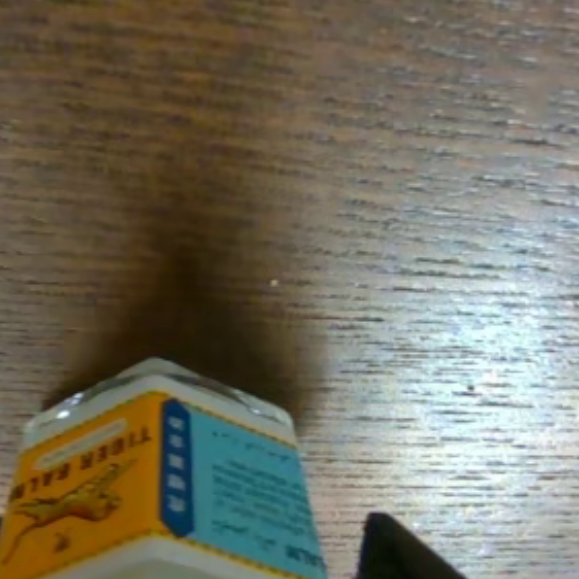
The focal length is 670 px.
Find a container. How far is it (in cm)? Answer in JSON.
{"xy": [161, 577], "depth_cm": 6.5}
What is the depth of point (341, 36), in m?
0.072
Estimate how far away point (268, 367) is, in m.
0.097
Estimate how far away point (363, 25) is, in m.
0.072
